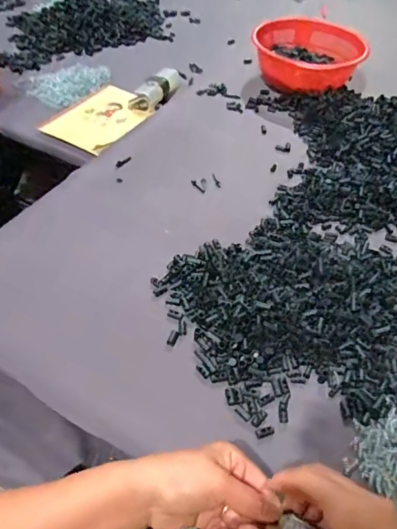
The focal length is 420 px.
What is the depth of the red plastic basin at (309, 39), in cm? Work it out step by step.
Edge pixels: (256, 54), (369, 54)
Actual span ≈ 24.7 cm
Span in pixels = 369 - 256 = 113 px
Distance = focal length × actual span / span in pixels = 420 × 24.7 / 113 = 91.8 cm
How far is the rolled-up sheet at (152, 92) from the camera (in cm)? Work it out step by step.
Edge pixels: (132, 110), (174, 68)
Actual span ≈ 12.0 cm
Span in pixels = √((174 - 132)² + (110 - 68)²) = 59 px
Distance = focal length × actual span / span in pixels = 420 × 12.0 / 59 = 85.4 cm
